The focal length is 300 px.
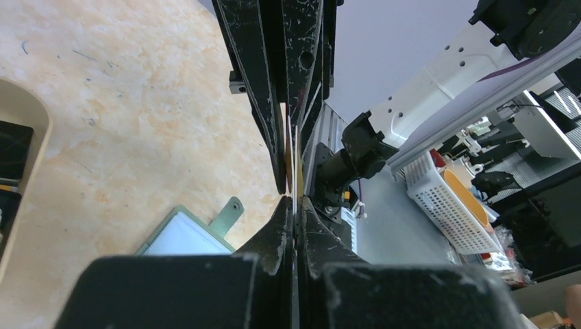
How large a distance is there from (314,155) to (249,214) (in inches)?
10.00

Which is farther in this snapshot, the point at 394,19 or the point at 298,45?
the point at 394,19

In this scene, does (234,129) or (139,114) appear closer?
(139,114)

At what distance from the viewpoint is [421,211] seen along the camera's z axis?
0.875 meters

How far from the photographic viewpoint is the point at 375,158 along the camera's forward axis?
47.9 cm

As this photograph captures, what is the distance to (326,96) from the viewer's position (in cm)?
22.9

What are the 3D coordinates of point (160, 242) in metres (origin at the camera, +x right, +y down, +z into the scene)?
(-0.126, 0.073, 0.275)

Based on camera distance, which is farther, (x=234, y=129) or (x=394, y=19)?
(x=394, y=19)

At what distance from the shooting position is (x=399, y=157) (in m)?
0.894

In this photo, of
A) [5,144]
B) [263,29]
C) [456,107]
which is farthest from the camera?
[456,107]

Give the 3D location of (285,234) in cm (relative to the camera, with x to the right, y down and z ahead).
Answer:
(-0.3, 2.2, 9.5)

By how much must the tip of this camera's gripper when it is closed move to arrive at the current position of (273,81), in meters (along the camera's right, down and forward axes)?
(-0.013, -0.068, 0.024)

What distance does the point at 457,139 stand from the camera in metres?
1.301

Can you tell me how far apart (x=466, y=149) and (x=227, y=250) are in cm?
132.3

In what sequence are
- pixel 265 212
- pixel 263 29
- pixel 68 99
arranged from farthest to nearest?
1. pixel 265 212
2. pixel 68 99
3. pixel 263 29

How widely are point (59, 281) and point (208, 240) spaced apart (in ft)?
0.417

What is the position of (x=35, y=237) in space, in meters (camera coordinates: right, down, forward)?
(-0.196, 0.055, 0.220)

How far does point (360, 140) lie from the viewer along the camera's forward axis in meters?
0.488

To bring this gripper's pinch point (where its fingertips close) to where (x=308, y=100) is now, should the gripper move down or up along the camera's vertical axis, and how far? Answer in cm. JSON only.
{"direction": "up", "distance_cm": 6.3}

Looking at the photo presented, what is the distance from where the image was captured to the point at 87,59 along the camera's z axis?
347mm

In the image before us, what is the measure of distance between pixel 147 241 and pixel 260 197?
175mm

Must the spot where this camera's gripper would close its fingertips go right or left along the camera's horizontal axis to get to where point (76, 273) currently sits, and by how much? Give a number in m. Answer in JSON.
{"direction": "left", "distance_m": 0.169}

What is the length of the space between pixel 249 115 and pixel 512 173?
15.395 ft

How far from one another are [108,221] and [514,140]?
1494 millimetres

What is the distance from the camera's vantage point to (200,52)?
0.531 meters

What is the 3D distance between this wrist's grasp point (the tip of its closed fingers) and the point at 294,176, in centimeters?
3.2

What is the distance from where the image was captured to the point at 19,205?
19.5 centimetres
